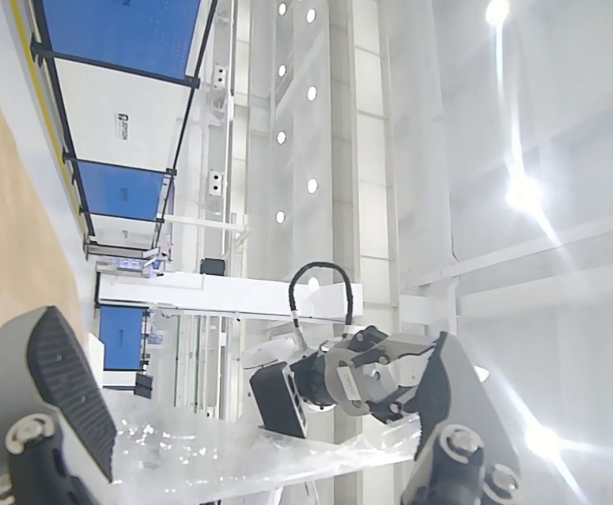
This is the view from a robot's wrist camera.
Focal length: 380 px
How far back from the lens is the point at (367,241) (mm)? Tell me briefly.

The z-distance from the camera to the point at (367,241) is 6013 millimeters.

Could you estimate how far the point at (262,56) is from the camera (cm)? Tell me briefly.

The depth of the point at (262,56) is 850.9 centimeters.

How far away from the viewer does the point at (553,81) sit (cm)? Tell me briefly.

Measured from the camera, the point at (553,81) is 454.0 centimeters away.

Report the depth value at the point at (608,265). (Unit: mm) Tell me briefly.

The range from the camera to the point at (608,265) is 3820 millimeters.

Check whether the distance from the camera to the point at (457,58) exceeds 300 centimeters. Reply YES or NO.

YES

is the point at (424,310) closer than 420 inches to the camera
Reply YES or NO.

YES

